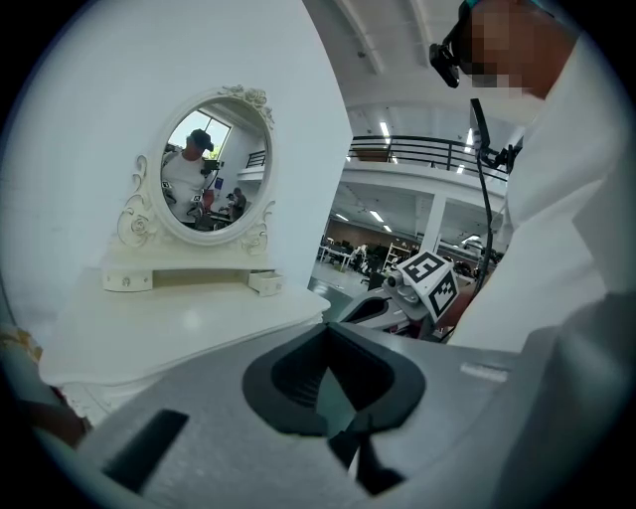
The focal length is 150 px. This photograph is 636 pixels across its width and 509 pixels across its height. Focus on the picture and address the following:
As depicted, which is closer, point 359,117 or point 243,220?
point 243,220

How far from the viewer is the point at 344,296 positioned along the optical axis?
3602mm

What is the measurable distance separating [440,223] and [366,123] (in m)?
3.017

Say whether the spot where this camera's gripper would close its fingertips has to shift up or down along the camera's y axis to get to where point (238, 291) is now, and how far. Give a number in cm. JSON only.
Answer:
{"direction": "down", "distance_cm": 10.7}

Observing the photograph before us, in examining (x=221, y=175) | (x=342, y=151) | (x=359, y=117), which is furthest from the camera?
(x=359, y=117)

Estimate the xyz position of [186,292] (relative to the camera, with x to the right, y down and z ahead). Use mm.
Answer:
(-472, 138, 413)

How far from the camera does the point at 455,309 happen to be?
197mm

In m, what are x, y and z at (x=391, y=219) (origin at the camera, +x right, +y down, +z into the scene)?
(2.538, -1.246, 5.072)

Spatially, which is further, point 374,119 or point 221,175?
point 374,119

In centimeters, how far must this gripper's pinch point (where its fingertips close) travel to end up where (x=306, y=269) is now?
122.2

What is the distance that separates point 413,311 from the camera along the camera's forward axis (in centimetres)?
19.0

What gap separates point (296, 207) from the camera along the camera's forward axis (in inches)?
37.73

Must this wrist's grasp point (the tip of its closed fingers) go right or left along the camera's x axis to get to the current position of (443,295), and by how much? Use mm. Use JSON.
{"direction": "right", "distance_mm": 167}

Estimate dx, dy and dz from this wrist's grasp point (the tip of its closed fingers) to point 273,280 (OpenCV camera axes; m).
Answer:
(-0.218, 0.069, 0.535)

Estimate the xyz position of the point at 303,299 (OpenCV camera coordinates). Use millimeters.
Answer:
(-87, 232, 729)

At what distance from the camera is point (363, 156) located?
3279 mm

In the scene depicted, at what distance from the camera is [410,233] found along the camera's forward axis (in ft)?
17.287

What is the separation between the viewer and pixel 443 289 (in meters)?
0.173

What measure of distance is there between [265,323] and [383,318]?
395mm

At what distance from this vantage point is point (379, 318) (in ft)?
0.667

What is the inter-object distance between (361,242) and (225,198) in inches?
224.93

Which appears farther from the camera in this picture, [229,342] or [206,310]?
[206,310]

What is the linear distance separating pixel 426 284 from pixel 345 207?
17.635 ft

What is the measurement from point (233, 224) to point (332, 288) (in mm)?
3512

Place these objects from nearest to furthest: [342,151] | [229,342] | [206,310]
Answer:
[229,342]
[206,310]
[342,151]

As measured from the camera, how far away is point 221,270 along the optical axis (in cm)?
62.0

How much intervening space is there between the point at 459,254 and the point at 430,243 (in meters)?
3.213
